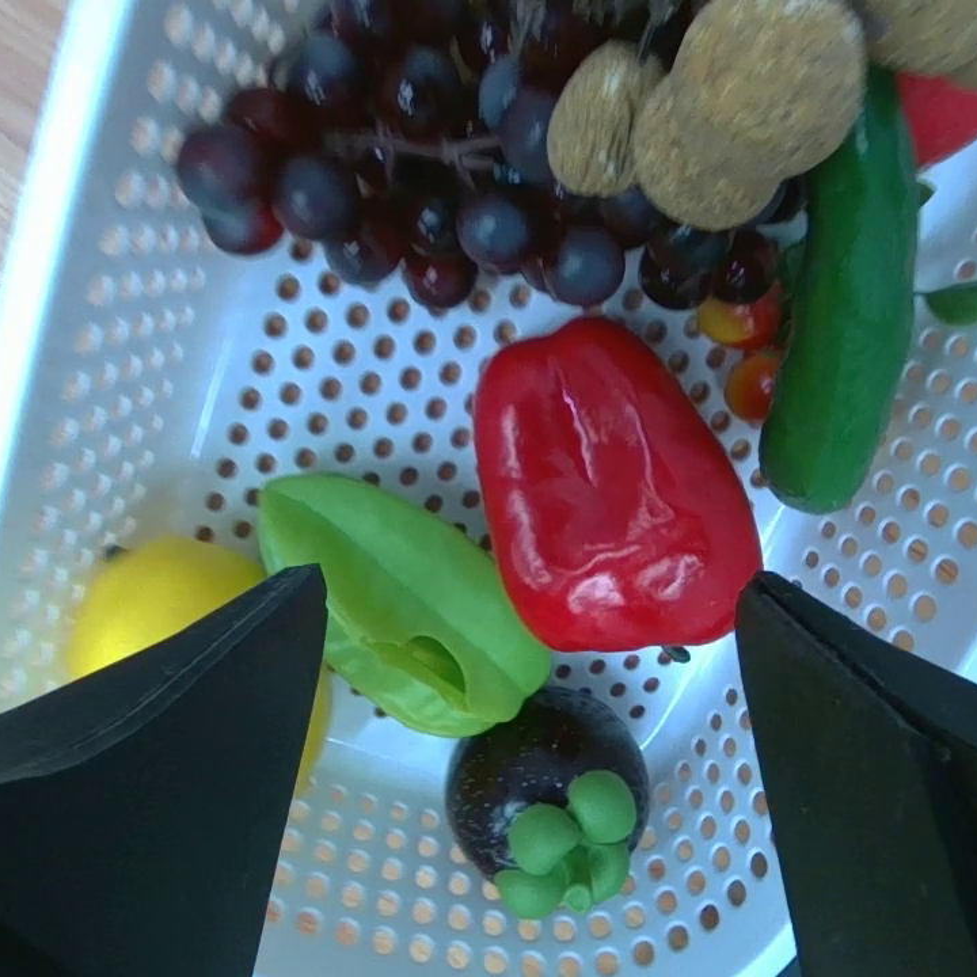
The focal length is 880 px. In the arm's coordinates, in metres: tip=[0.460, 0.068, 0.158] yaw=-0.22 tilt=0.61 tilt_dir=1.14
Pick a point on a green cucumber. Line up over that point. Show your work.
Green cucumber: pixel (848, 305)
Where the gripper would land: (487, 471)
Gap right in the picture ~ 0.082 m
Gap up in the picture ~ 0.040 m
Picture right, in the arm's axes = (cos(yaw), sin(yaw)) = (cos(-0.22), sin(-0.22)) = (0.976, -0.218)
Picture up, in the arm's axes = (-sin(yaw), cos(yaw)) = (0.218, 0.976)
Move = gap right * picture right + gap up * picture up = 0.082 * (0.976, -0.218) + 0.040 * (0.218, 0.976) = (0.089, 0.021) m
Target = tip + move = (0.460, 0.068) + (0.089, 0.021) = (0.549, 0.089) m
Length of the move = sqrt(0.089**2 + 0.021**2) = 0.091 m
Lined up before the move (within 0.02 m)? 0.091 >= 0.02, so no
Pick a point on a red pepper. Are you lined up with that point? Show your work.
Red pepper: pixel (608, 489)
Where the gripper would land: (487, 471)
Gap right in the picture ~ 0.029 m
Gap up in the picture ~ -0.004 m
Picture right, in the arm's axes = (cos(yaw), sin(yaw)) = (cos(-0.22), sin(-0.22)) = (0.976, -0.218)
Picture up, in the arm's axes = (-sin(yaw), cos(yaw)) = (0.218, 0.976)
Move = gap right * picture right + gap up * picture up = 0.029 * (0.976, -0.218) + (-0.004) * (0.218, 0.976) = (0.027, -0.010) m
Target = tip + move = (0.460, 0.068) + (0.027, -0.010) = (0.487, 0.058) m
Length of the move = sqrt(0.027**2 + (-0.010)**2) = 0.029 m
Lined up (within 0.02 m)? 0.029 >= 0.02, so no
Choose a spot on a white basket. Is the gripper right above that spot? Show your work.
White basket: pixel (59, 346)
Where the gripper would land: (487, 471)
Gap right in the picture ~ -0.091 m
Gap up in the picture ~ 0.036 m
Picture right, in the arm's axes = (cos(yaw), sin(yaw)) = (cos(-0.22), sin(-0.22)) = (0.976, -0.218)
Picture up, in the arm's axes = (-sin(yaw), cos(yaw)) = (0.218, 0.976)
Move = gap right * picture right + gap up * picture up = -0.091 * (0.976, -0.218) + 0.036 * (0.218, 0.976) = (-0.081, 0.055) m
Target = tip + move = (0.460, 0.068) + (-0.081, 0.055) = (0.379, 0.123) m
Length of the move = sqrt((-0.081)**2 + 0.055**2) = 0.098 m
Lined up (within 0.02 m)? 0.098 >= 0.02, so no
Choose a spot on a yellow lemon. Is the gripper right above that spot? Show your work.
Yellow lemon: pixel (149, 600)
Where the gripper would land: (487, 471)
Gap right in the picture ~ -0.089 m
Gap up in the picture ~ -0.034 m
Picture right, in the arm's axes = (cos(yaw), sin(yaw)) = (cos(-0.22), sin(-0.22)) = (0.976, -0.218)
Picture up, in the arm's axes = (-sin(yaw), cos(yaw)) = (0.218, 0.976)
Move = gap right * picture right + gap up * picture up = -0.089 * (0.976, -0.218) + (-0.034) * (0.218, 0.976) = (-0.094, -0.014) m
Target = tip + move = (0.460, 0.068) + (-0.094, -0.014) = (0.366, 0.054) m
Length of the move = sqrt((-0.094)**2 + (-0.014)**2) = 0.095 m
Lined up (within 0.02 m)? 0.095 >= 0.02, so no
